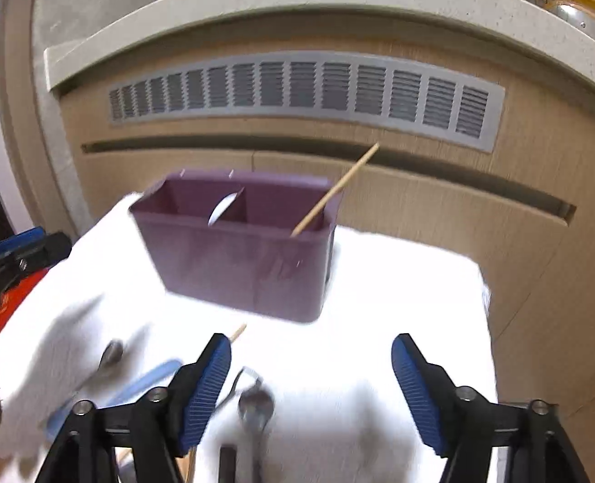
quick q: point x=466, y=446 farther from cam than point x=351, y=344? Return JSON.
Answer: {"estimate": false}
How far from point x=365, y=291 is point x=425, y=223? Give it in cm. Roughly is fine. Return JSON.
Answer: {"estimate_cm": 12}
From this vantage point, how far off is the white spoon at pixel x=220, y=211? Give it in cm. Roughly is fine. Return JSON.
Answer: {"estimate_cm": 24}
What's the depth of point x=159, y=223 in this frame? Give it in cm. Roughly is fine. Return JSON.
Answer: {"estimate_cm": 22}
The white spoon at pixel x=220, y=211 and point x=527, y=142: distance? Give it in cm. Roughly is fine. Return JSON.
Answer: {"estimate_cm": 33}
Pick the nearer of point x=425, y=223 and point x=365, y=291. Return JSON.
Answer: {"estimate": "point x=365, y=291"}
Say the depth of point x=527, y=142. Give it in cm. Roughly is fine. Return JSON.
Answer: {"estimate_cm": 22}
